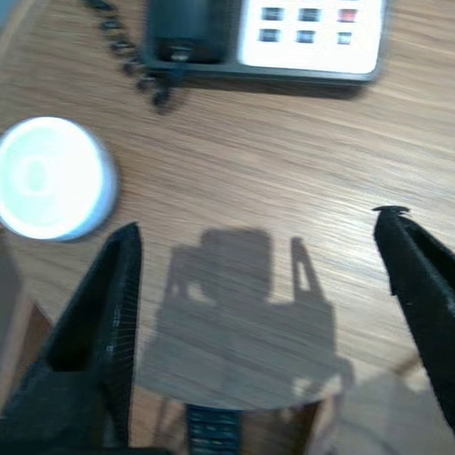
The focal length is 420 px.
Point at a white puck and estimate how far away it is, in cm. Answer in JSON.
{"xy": [49, 177], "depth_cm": 26.9}
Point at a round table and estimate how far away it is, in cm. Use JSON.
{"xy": [287, 149], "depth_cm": 29.7}
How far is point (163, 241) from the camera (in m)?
0.313
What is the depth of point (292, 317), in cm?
29.1
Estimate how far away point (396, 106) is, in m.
0.280
